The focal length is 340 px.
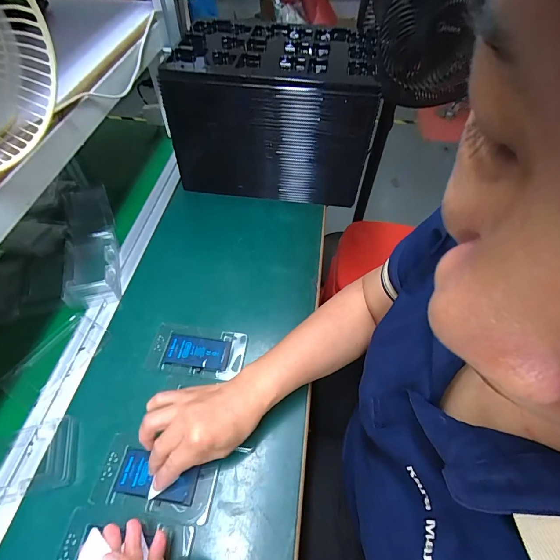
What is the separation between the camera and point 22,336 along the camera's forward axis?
49.6cm

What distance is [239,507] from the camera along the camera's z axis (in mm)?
362

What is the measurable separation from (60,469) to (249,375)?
0.23 metres

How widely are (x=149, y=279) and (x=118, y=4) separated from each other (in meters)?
0.53

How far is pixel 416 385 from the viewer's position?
266 mm

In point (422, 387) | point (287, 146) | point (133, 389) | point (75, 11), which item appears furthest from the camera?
point (75, 11)

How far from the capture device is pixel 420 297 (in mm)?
298

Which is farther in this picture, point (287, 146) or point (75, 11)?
point (75, 11)

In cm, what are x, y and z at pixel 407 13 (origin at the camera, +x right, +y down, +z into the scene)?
(24.6, -51.5, 68.1)

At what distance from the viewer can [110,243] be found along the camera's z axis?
0.57 m

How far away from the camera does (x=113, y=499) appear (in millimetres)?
358

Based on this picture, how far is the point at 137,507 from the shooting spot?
1.159ft

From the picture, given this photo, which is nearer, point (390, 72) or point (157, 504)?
point (157, 504)

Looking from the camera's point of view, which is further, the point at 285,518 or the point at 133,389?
the point at 133,389

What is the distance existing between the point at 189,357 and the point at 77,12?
0.70 meters

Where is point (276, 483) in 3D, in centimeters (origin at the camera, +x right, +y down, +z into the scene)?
(-0.4, 22.9, 37.9)

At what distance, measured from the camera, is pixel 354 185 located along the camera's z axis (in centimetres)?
63.4

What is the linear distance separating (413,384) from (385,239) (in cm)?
74.0

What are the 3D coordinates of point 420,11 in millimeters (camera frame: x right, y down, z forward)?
(275, -525, 689)

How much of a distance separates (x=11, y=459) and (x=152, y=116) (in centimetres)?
70.0

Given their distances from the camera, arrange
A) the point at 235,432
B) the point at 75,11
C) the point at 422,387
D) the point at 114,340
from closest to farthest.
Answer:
the point at 422,387 → the point at 235,432 → the point at 114,340 → the point at 75,11

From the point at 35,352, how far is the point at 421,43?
2.810 ft

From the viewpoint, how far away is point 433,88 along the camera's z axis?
0.79 metres
